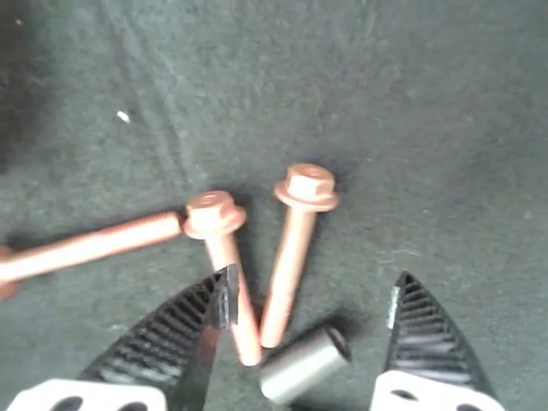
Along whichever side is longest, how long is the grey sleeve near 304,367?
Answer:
41 mm
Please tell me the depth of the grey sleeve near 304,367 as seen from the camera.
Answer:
154 mm
